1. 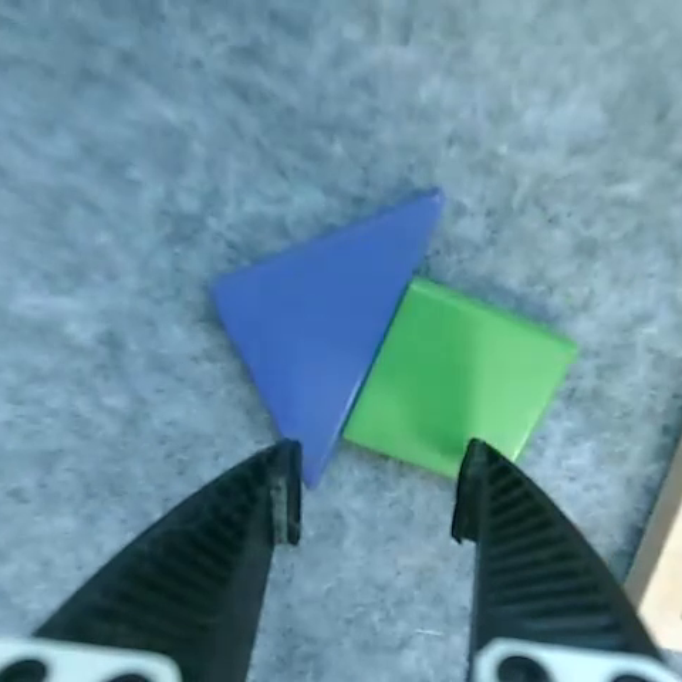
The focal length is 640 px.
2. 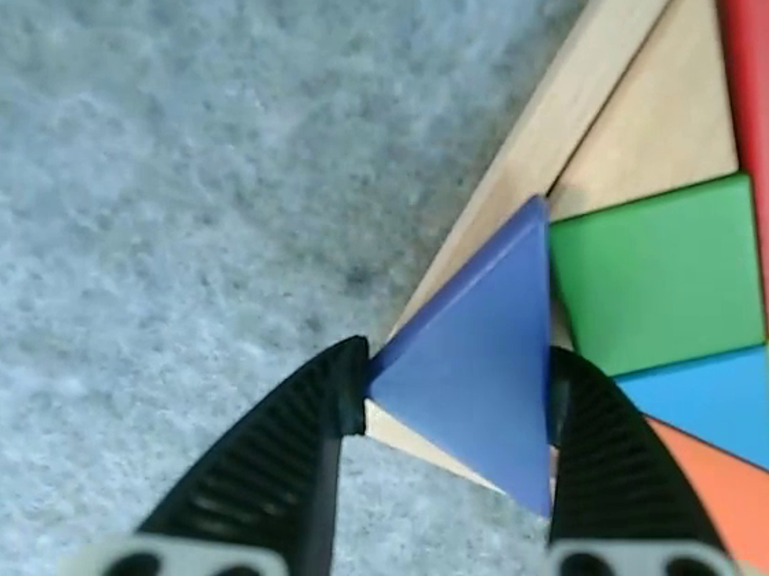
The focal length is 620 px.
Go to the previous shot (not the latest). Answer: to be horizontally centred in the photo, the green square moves left.
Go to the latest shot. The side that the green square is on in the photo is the right.
